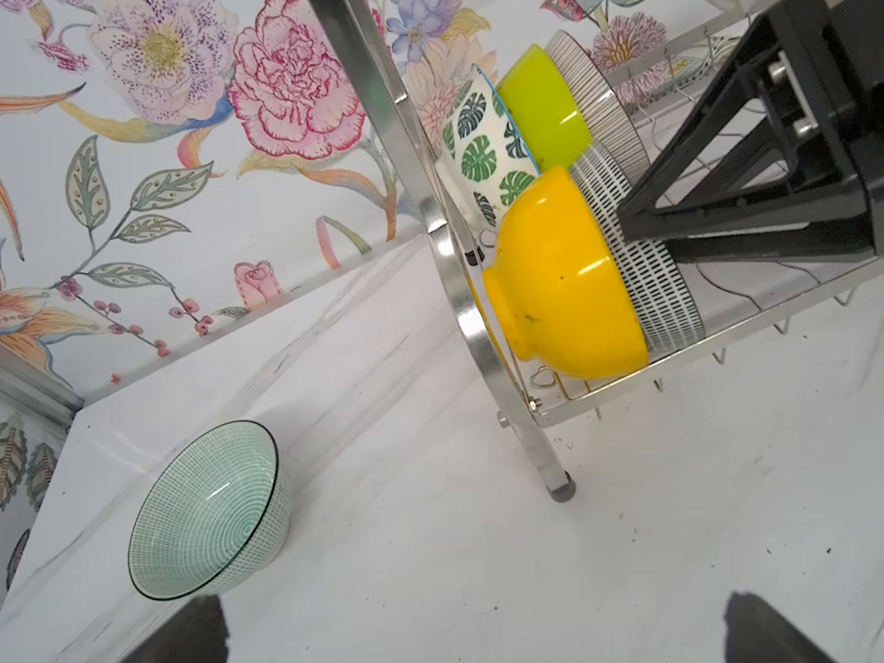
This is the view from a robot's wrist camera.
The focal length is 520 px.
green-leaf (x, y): (477,148)
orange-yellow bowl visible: True
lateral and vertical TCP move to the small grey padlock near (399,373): Not in this picture
